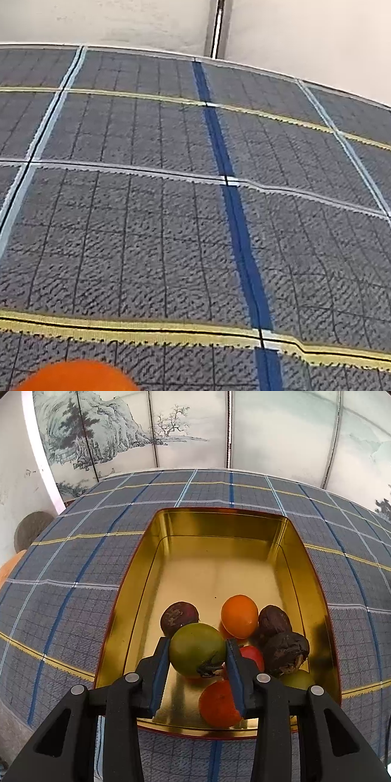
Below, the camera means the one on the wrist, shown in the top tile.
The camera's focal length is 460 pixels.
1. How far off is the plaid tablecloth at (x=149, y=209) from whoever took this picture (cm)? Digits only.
21.1
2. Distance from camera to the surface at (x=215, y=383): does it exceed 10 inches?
No
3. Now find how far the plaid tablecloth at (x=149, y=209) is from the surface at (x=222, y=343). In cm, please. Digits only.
7.9
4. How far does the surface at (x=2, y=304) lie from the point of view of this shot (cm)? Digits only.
14.8
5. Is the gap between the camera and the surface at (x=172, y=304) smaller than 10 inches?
Yes
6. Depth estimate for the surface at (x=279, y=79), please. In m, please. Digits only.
0.432
